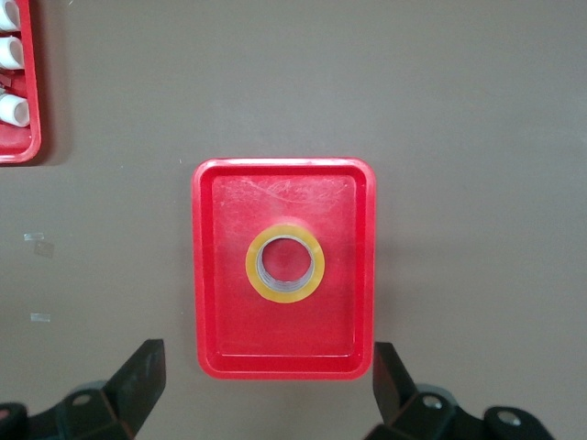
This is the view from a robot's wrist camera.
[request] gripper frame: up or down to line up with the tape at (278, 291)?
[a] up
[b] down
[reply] [b]
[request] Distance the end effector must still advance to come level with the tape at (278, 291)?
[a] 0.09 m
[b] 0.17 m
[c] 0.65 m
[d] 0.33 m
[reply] [d]
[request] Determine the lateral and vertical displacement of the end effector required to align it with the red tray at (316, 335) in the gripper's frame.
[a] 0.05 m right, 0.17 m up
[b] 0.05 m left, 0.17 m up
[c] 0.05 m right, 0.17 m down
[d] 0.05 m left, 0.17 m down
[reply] [c]
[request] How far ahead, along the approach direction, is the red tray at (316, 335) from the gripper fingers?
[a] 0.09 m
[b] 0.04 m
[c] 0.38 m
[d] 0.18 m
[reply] [c]
